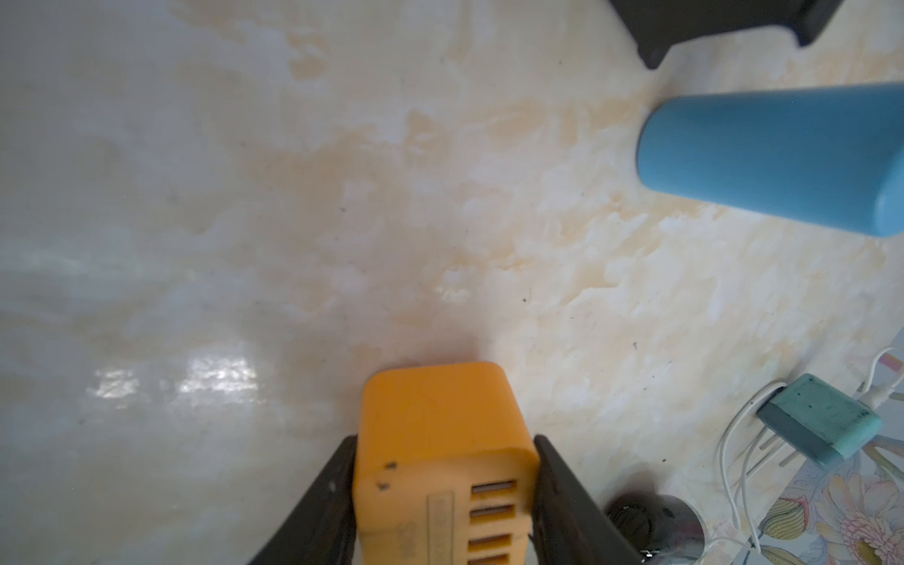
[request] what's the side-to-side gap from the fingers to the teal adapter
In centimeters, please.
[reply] 25.3 centimeters to the right
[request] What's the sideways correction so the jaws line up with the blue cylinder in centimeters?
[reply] 8.0 centimeters to the right
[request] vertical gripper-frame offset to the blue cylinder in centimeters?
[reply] 7.8 centimeters up
